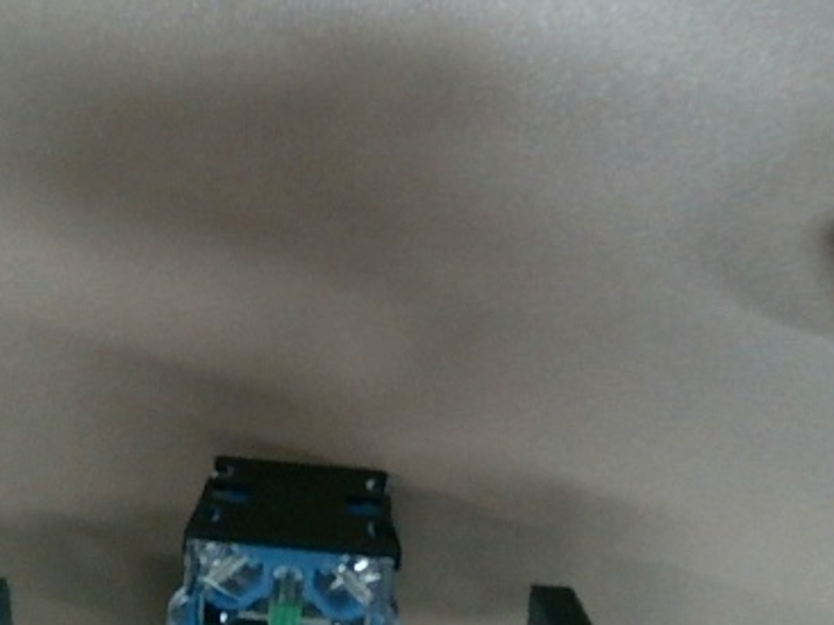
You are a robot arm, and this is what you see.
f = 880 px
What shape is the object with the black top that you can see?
It is roughly boxy, like a small block.
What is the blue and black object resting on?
It is resting on a plain greyish-beige surface.
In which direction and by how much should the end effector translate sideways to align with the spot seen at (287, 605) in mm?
Around 3 millimetres to the right.
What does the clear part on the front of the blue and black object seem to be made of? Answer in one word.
Plastic
